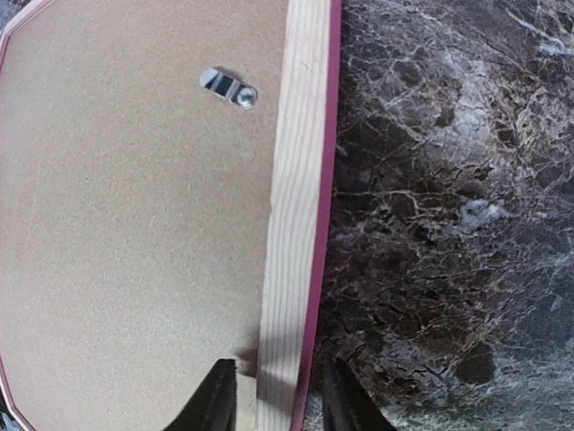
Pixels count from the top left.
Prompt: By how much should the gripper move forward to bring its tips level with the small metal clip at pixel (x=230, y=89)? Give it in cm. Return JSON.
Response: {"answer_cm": 5.6}

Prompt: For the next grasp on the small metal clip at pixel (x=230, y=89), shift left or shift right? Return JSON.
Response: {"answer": "left"}

